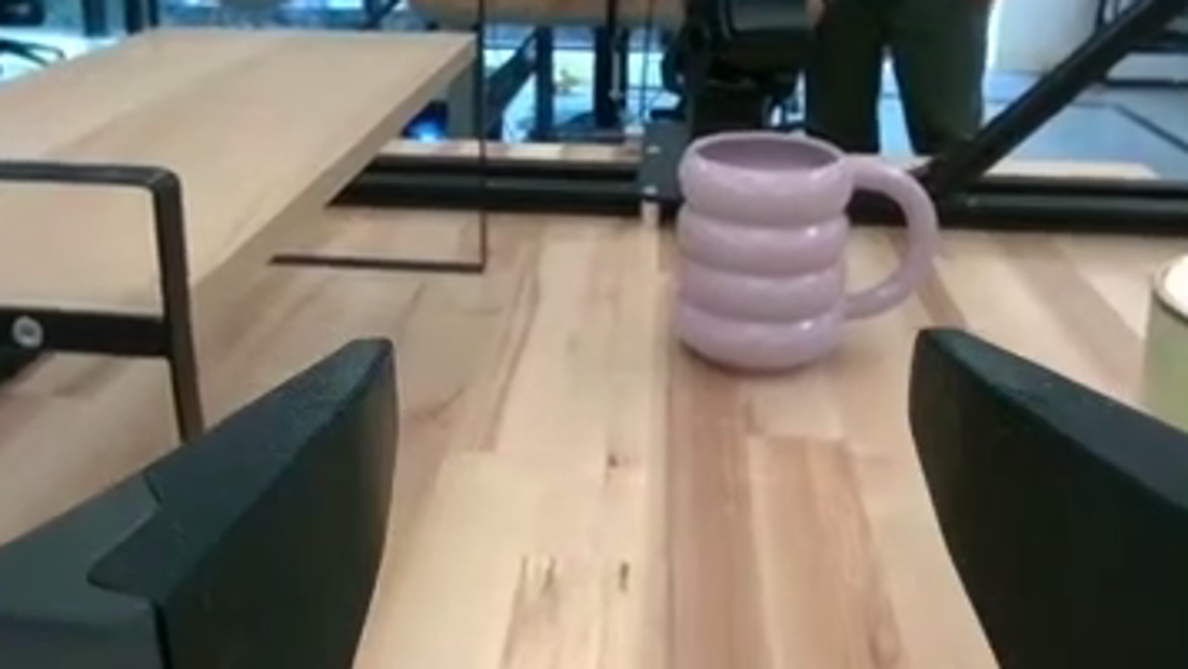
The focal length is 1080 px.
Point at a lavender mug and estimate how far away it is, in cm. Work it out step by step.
Pixel: (787, 251)
Opposite edges: (801, 366), (810, 137)
Apparent span = √((810 - 801)² + (366 - 137)²) = 229 px
Physical span ≈ 11.9 cm
Depth = focal length · physical span / apparent span = 1080 · 11.9 / 229 = 56.1 cm
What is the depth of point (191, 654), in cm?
6.2
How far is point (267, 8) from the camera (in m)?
3.627
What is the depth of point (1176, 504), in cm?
6.8
